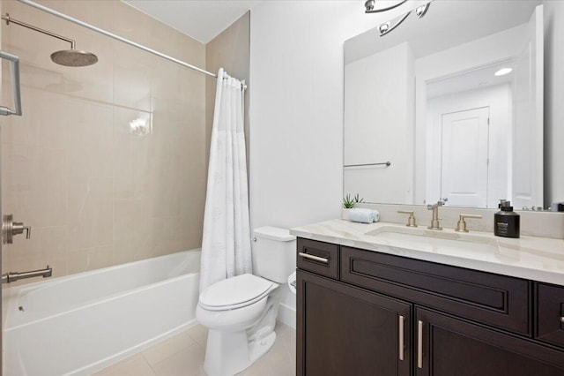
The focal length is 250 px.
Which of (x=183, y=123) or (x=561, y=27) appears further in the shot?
(x=183, y=123)

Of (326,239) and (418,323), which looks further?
(326,239)

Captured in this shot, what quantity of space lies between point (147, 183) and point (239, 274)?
1.24 metres

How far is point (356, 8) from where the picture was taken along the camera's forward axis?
63.5 inches

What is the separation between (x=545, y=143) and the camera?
1.08 meters

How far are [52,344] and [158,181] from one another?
1.43m

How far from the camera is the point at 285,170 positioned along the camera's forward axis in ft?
6.65

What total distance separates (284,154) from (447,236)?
1257mm

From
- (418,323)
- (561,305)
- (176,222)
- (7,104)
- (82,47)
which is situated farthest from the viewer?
(176,222)

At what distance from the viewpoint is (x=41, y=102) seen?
5.98ft

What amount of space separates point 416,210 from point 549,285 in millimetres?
756

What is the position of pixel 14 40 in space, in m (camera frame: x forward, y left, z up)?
(1.71, 1.83, 1.01)

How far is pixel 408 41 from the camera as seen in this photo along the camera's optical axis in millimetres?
1445

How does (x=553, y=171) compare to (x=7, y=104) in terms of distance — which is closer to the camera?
(x=553, y=171)

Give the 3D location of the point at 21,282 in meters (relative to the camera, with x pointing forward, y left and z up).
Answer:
(1.71, 1.79, -0.65)

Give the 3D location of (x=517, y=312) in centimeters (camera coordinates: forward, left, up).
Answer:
(70, -66, -35)

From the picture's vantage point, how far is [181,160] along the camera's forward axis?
8.73ft

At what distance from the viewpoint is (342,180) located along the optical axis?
1.70 m

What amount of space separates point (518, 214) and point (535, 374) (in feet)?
2.20

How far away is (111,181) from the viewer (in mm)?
2162

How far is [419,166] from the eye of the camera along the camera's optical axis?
142cm

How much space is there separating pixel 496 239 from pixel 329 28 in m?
1.60

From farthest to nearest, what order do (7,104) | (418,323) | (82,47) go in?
(82,47), (7,104), (418,323)
